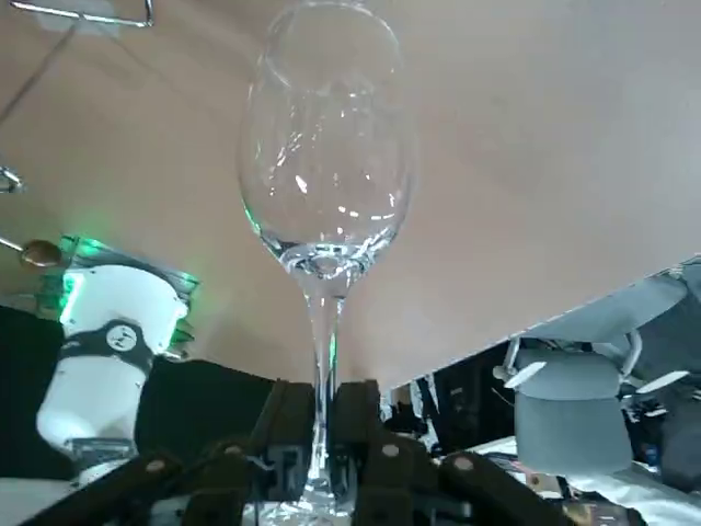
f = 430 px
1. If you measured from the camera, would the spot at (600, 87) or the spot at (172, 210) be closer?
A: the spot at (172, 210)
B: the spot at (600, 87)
B
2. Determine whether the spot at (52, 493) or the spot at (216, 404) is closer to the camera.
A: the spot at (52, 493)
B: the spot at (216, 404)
A
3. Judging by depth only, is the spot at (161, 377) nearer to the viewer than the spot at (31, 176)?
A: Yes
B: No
B
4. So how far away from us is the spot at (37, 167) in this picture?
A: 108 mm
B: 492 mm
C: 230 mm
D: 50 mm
B
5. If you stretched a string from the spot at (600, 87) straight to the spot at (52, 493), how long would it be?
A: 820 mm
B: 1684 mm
A
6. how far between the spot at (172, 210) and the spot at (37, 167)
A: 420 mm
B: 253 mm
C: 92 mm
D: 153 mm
D
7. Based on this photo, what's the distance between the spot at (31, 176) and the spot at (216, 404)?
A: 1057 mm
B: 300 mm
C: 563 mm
C
